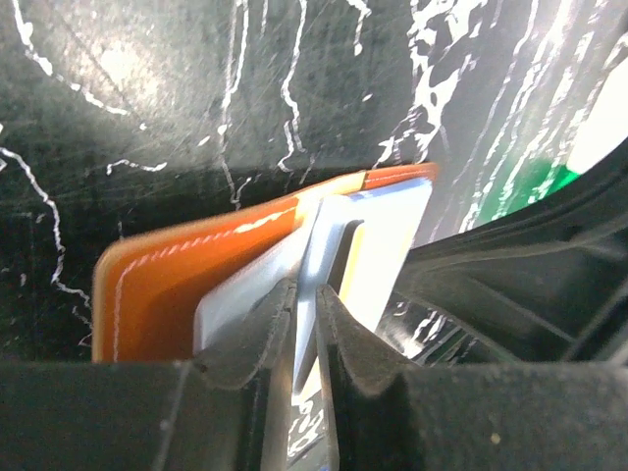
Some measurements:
From where the picture was taken, the point at column 265, row 335 is about nine centimetres away.
From where the picture was taken, the point at column 399, row 172 is about seventeen centimetres away.
From where the picture was taken, the point at column 477, row 127 is about twenty-one centimetres away.
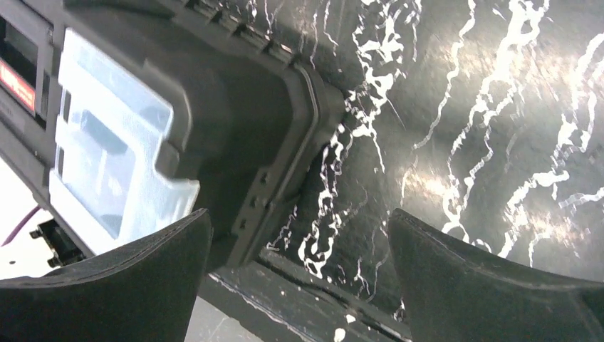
From where the picture was taken, the point at column 409, row 306 is about twelve centimetres away.
From where the picture was taken, the point at column 192, row 260 is about twelve centimetres away.
From where the picture was taken, the point at column 236, row 121 is about seventeen centimetres away.
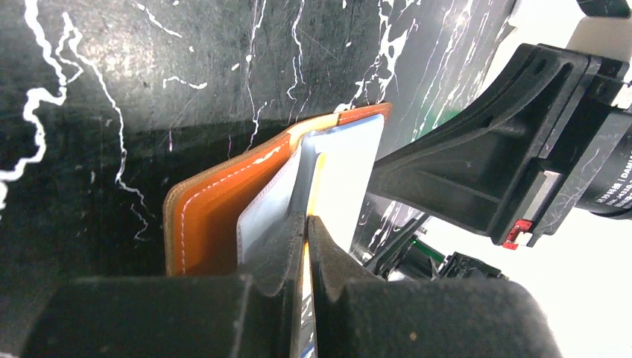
From where the picture was taken, the point at column 505, row 156 is about seventeen centimetres away.
From where the picture was taken, the point at column 554, row 71 is about fourteen centimetres away.
From where the picture was taken, the point at column 593, row 67 is about fourteen centimetres away.
